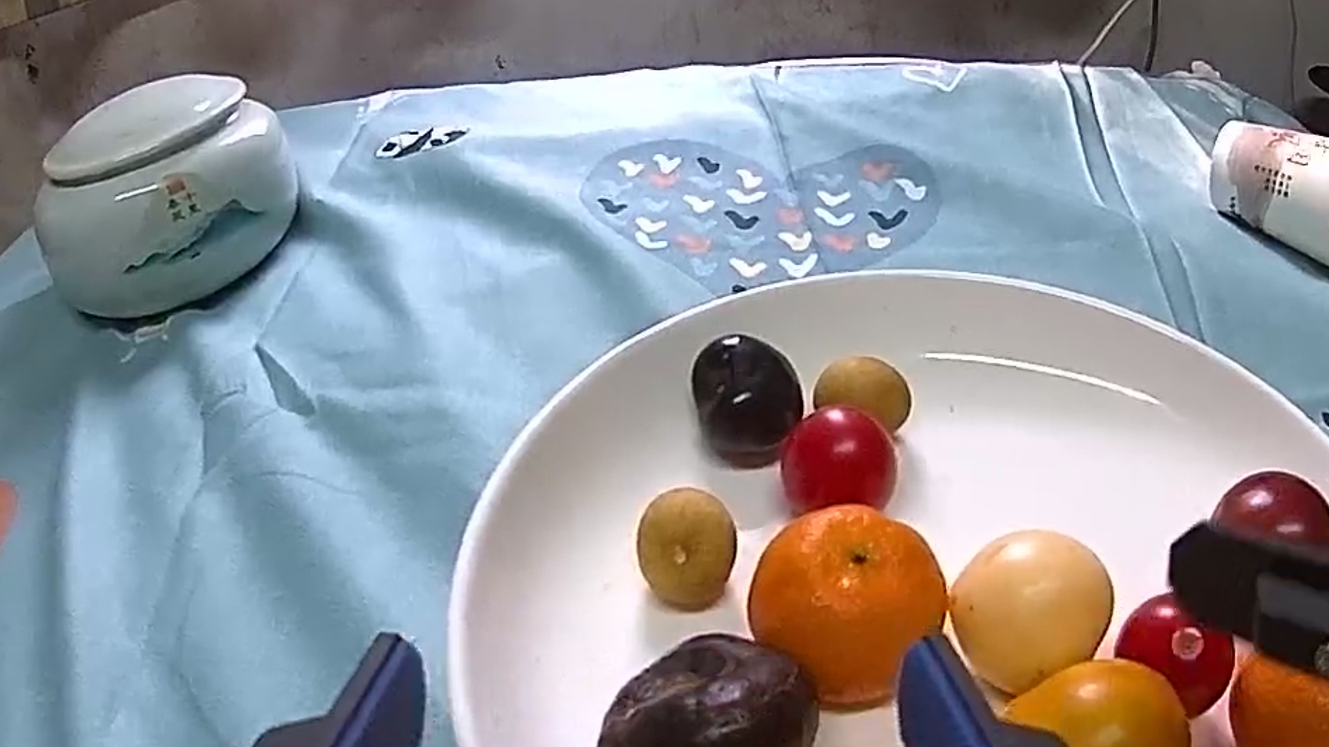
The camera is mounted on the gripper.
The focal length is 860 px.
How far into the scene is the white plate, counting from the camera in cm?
25.7 cm.
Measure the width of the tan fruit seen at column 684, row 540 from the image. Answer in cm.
2.4 cm.
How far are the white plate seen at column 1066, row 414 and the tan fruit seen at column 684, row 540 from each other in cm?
14.1 cm.
